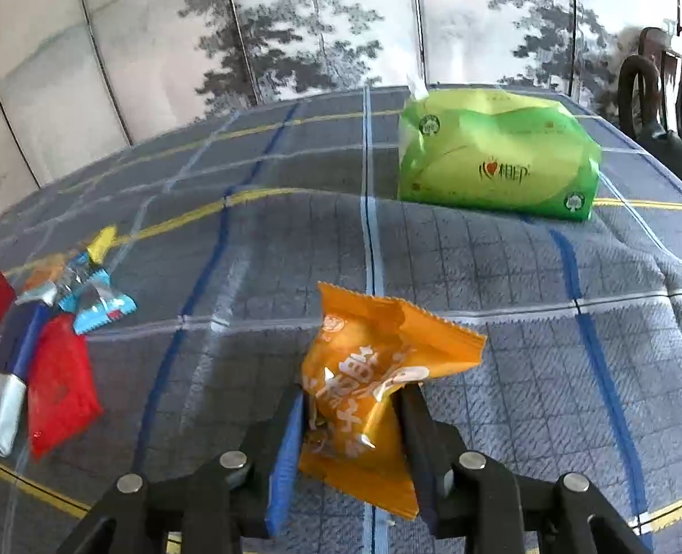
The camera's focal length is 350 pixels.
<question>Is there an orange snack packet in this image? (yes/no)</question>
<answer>Yes</answer>
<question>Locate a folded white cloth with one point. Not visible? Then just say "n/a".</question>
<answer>n/a</answer>
